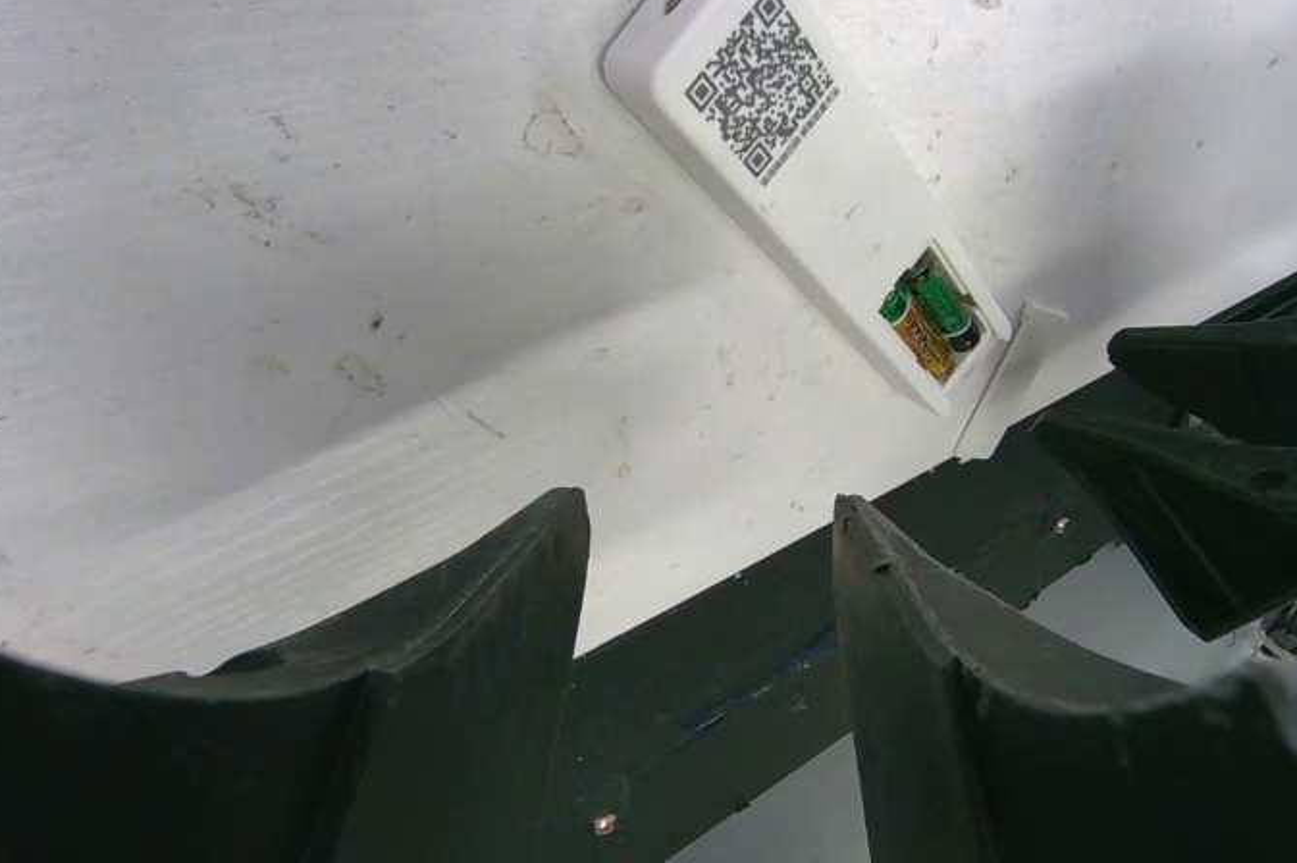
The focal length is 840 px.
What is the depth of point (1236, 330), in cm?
25.5
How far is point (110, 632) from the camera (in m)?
0.155
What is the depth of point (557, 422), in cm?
19.4
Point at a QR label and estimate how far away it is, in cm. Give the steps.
Location: (762, 91)
Edge pixels: (723, 140), (806, 38)
Span in pixels = √((806 - 723)² + (140 - 38)²) = 132 px
True span ≈ 2.5 cm
Distance from the camera = focal length × true span / span in pixels = 840 × 2.5 / 132 = 15.9 cm
